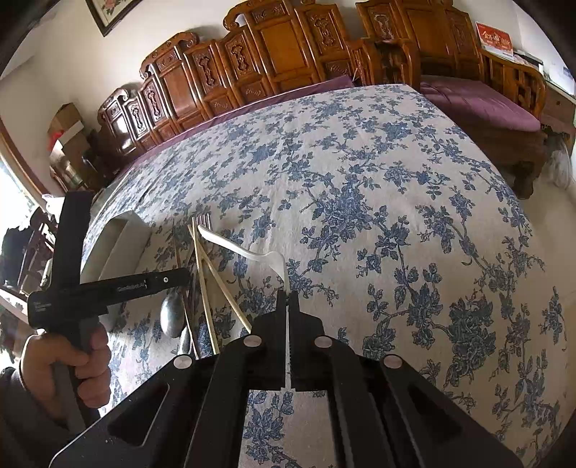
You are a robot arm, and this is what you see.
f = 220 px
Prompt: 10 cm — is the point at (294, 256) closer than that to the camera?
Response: No.

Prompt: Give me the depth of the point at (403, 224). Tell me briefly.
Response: 19.6 cm, roughly.

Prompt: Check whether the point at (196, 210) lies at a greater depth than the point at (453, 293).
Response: Yes.

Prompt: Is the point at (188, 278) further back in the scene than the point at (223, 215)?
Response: No.

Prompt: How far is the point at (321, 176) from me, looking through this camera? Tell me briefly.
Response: It's about 27.6 cm away.

